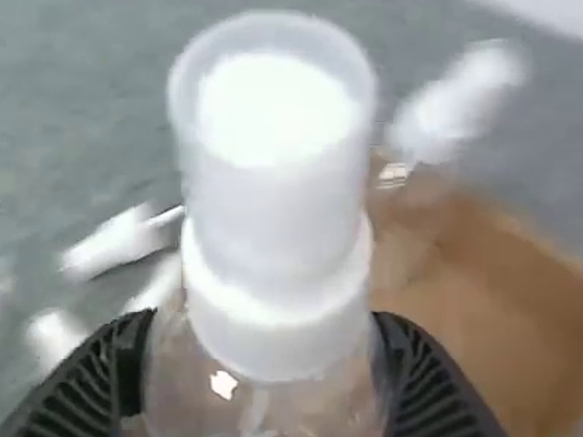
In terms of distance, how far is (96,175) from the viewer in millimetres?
360

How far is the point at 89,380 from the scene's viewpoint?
0.363ft

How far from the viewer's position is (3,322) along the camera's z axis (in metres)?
0.308

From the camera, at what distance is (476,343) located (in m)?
0.351

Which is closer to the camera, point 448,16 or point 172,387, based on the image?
point 172,387

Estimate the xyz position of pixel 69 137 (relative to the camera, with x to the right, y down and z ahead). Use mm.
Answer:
(-124, -45, 372)

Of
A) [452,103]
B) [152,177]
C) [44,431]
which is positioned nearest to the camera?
[44,431]

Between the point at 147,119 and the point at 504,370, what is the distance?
24.1cm

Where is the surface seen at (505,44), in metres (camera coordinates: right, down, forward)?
(0.152, -0.124, 0.475)

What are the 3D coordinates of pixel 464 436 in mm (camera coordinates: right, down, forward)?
(25, 32, 97)

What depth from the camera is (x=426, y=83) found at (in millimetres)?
446

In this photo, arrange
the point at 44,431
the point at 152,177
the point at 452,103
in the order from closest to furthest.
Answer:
the point at 44,431 → the point at 452,103 → the point at 152,177

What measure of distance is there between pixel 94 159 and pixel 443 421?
303mm

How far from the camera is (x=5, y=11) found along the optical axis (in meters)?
0.421

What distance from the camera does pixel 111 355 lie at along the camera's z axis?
11.8 cm

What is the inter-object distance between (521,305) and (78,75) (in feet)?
0.946

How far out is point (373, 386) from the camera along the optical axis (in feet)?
0.402

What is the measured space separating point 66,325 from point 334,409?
0.222 metres

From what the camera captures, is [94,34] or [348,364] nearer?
[348,364]

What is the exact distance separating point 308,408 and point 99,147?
0.946 feet

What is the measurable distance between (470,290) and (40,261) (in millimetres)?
226

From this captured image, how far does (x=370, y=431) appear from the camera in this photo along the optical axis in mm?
123

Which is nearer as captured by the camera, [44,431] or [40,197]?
[44,431]
